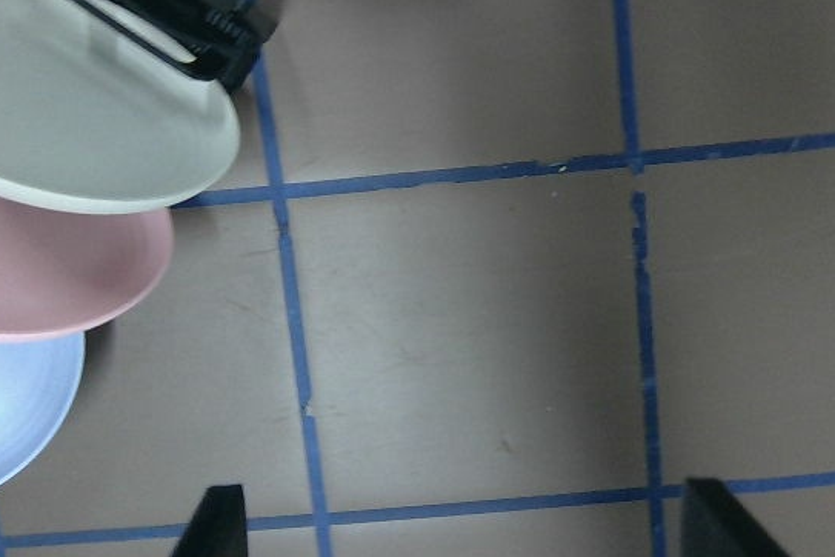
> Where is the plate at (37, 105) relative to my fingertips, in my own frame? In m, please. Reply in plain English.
Seen from the gripper's frame, the fingertips reach the plate at (37, 105) by moving 0.214 meters left, 0.108 meters up and 0.244 meters forward.
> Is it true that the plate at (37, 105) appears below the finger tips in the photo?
No.
